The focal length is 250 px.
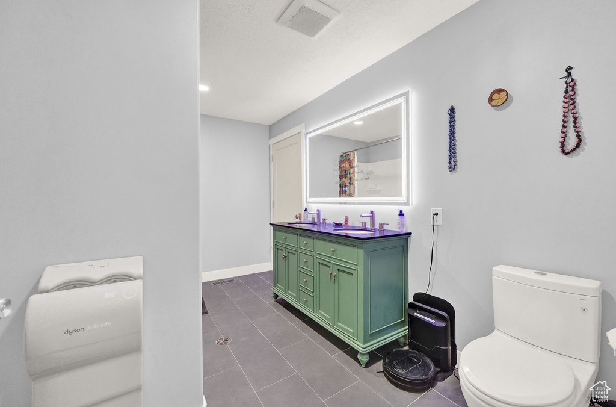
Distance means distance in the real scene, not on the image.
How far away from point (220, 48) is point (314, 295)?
2.39 meters

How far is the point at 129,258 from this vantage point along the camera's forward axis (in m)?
1.13

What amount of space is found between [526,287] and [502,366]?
475 millimetres

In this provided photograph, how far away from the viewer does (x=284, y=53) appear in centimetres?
231

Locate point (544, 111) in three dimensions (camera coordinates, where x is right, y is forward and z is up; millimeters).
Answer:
(1339, 1439, 520)

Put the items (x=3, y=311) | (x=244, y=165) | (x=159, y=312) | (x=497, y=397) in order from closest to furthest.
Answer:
1. (x=3, y=311)
2. (x=497, y=397)
3. (x=159, y=312)
4. (x=244, y=165)

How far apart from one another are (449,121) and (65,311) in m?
2.33

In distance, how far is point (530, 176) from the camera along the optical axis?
1.50 metres

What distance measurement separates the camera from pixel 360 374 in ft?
5.85

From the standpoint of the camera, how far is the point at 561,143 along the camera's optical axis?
1374mm

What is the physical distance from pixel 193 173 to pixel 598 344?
2.11 metres

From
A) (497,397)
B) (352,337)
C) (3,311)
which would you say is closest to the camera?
(3,311)

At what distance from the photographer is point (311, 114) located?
3371 mm

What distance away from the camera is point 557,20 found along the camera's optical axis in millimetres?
1389

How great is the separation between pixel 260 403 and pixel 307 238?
1342 mm

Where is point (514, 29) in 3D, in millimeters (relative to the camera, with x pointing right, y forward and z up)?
(1262, 1550, 1060)

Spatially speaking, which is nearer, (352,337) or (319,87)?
(352,337)

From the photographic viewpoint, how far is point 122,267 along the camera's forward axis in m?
1.08

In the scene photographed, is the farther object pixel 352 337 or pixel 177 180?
pixel 352 337

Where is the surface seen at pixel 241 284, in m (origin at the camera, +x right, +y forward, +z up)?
(-0.98, 3.74, -1.19)

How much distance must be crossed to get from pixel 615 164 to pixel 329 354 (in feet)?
6.76

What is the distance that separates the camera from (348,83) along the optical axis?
109 inches
